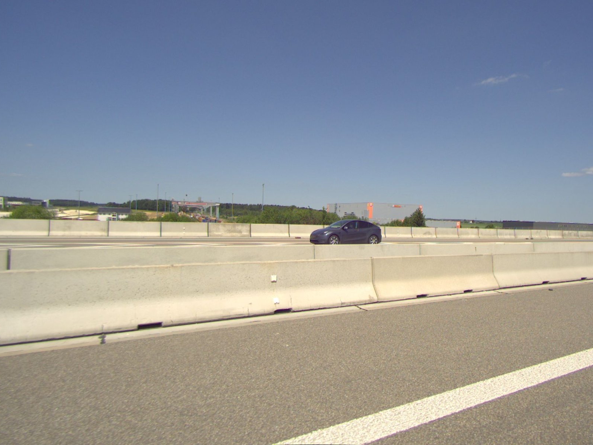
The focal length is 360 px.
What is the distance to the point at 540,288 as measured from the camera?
327 inches

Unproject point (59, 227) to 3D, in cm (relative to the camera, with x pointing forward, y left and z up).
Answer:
(2637, 1642, -33)

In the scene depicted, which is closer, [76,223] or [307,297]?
[307,297]

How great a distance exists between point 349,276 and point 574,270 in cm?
806

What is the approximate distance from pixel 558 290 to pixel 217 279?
767 centimetres

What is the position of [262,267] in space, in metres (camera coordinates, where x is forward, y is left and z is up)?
(6.06, 0.54, -0.72)

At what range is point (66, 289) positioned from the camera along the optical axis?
483 centimetres

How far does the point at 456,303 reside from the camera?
21.9ft

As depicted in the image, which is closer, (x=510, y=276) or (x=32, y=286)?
(x=32, y=286)

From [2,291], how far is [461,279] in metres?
8.14

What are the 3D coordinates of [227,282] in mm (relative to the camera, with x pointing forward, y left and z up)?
(5791, 1072, -910)

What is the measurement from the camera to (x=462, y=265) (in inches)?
327

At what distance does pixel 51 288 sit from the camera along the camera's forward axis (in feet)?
15.7

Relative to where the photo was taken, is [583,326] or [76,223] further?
[76,223]

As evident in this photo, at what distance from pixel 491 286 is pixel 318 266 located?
15.6 feet

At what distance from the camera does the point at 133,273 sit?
521 cm

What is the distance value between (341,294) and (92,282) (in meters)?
3.91

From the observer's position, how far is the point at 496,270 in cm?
885

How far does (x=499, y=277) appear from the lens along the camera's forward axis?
879cm

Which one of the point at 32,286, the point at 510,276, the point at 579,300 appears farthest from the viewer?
the point at 510,276

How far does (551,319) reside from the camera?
18.5 feet

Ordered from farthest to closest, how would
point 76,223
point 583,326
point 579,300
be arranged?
1. point 76,223
2. point 579,300
3. point 583,326

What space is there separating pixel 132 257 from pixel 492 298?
7260 millimetres
